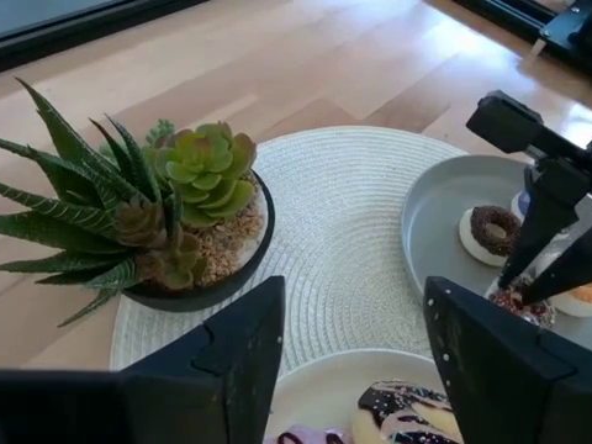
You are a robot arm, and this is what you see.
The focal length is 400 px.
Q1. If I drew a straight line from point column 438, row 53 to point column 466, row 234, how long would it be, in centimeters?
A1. 28.3 centimeters

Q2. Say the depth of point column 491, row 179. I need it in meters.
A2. 0.350 meters

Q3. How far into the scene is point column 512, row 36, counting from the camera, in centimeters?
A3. 53.8 centimeters

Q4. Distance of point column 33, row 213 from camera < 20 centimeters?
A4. yes

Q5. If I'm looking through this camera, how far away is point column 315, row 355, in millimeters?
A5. 248 millimeters

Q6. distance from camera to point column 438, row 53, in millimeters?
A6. 481 millimeters

